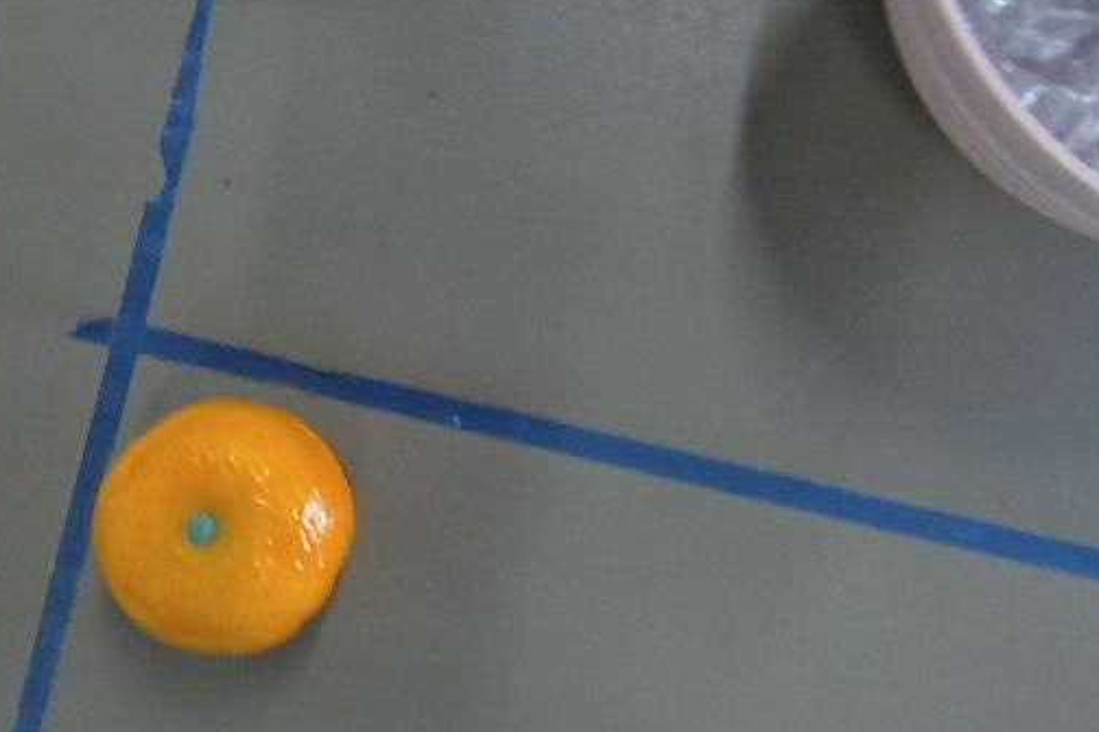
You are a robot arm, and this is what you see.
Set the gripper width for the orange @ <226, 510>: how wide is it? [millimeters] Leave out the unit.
73
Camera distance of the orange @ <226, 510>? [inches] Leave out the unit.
11.0
